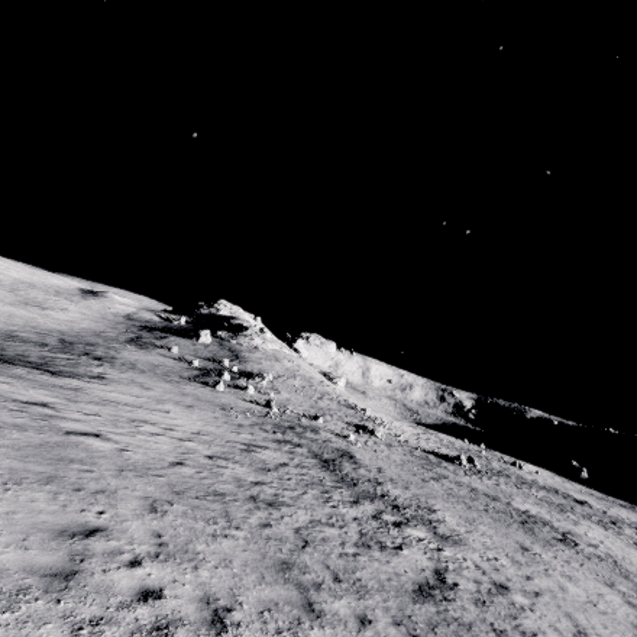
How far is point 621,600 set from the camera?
18375 mm

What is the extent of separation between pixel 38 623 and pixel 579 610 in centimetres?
1639

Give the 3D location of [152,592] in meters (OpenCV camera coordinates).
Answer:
(-2.34, 3.89, 6.71)

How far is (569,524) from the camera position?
1464 inches

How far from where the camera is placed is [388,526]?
17260 millimetres

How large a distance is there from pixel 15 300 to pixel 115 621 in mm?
86236

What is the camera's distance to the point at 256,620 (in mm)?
7103

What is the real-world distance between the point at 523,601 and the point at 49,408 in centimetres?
1634

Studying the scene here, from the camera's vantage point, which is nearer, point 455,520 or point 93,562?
point 93,562

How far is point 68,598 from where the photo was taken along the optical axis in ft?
19.0

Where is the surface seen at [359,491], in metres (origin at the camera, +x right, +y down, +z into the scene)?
(1.98, 8.22, 22.19)

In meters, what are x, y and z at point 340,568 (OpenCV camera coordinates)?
(0.54, 5.89, 11.09)

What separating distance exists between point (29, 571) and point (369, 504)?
52.0 feet

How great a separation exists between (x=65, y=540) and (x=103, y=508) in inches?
72.4

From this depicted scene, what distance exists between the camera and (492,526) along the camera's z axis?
25.1 metres

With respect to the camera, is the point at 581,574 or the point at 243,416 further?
the point at 243,416

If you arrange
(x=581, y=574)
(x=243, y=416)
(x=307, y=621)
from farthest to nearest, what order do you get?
(x=243, y=416) > (x=581, y=574) > (x=307, y=621)

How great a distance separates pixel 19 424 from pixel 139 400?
51.6ft

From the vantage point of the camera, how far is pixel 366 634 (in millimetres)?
8125

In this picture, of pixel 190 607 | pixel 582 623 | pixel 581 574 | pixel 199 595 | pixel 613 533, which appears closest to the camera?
pixel 190 607

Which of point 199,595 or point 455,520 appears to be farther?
point 455,520

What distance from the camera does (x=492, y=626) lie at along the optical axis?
35.9 ft

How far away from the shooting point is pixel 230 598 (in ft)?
24.5
